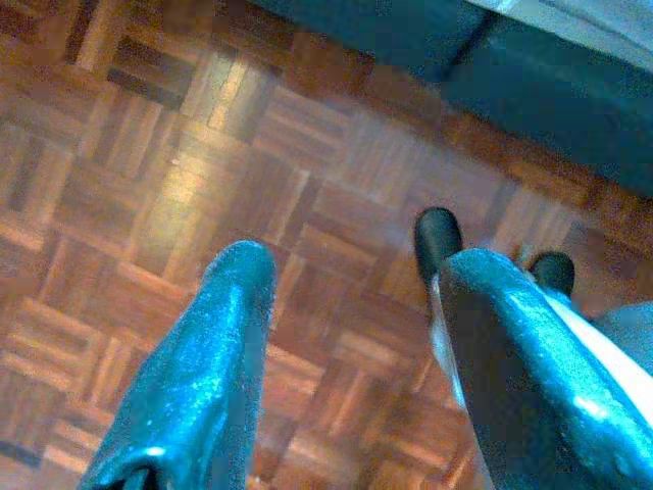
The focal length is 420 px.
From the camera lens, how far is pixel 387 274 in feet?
2.209

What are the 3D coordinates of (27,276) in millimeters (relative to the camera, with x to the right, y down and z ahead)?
(-505, 58, 700)

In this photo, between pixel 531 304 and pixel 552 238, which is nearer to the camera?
pixel 531 304

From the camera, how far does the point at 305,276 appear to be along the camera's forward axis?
678 mm

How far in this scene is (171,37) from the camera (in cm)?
64.7

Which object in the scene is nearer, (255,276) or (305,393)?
(255,276)

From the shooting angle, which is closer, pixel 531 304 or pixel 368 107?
pixel 531 304

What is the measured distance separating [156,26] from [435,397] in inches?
29.43

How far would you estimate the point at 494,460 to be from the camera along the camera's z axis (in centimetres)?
7.6

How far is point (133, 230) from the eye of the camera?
68.0 cm

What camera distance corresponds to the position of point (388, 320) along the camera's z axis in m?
0.681

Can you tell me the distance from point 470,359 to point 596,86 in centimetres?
43.1

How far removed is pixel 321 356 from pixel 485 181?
1.274 ft

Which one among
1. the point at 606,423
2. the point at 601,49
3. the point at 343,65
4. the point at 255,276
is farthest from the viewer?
the point at 343,65

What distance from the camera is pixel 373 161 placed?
25.79 inches

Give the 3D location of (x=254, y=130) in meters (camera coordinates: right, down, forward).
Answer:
(-0.113, -0.176, 0.656)

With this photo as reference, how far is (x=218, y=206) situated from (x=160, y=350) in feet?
2.068

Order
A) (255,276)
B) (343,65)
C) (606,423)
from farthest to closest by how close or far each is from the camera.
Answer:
(343,65) > (255,276) > (606,423)

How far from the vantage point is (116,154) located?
0.668 m

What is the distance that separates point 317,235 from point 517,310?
0.603m

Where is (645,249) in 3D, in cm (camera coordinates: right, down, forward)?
(50.7, 1.2, 65.2)

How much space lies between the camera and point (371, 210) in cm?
66.4

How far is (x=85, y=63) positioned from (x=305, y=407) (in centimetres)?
66.3
